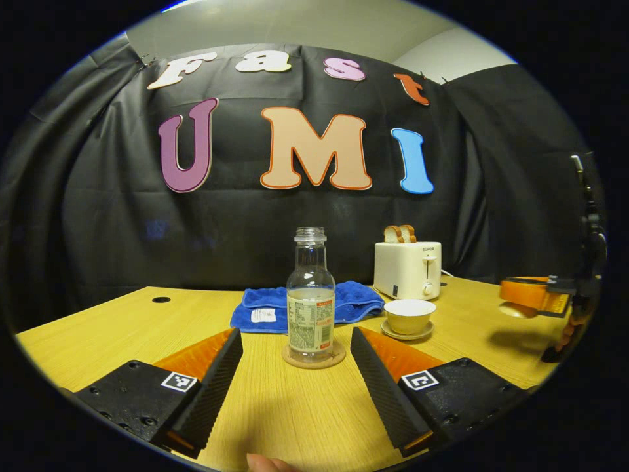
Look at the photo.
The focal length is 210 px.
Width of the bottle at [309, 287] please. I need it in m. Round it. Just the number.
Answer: 0.06
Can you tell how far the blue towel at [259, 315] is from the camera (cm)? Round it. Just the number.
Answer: 43
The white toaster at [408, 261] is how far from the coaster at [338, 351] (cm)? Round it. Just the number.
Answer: 27
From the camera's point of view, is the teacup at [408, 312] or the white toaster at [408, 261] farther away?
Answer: white toaster
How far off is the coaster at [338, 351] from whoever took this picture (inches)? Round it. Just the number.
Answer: 11
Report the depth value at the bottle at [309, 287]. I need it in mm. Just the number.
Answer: 243
